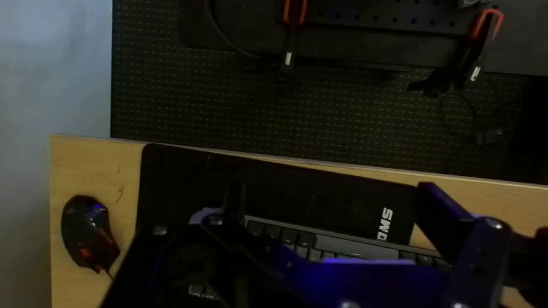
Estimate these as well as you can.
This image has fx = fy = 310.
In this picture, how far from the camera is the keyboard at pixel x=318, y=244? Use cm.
43.3cm, roughly.

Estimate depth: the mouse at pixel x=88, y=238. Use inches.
The camera is 17.4in from the mouse at pixel x=88, y=238.

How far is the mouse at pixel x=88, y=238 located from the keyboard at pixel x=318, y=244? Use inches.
Close to 12.7in.

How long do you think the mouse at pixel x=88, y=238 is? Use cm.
Approximately 12.0cm.

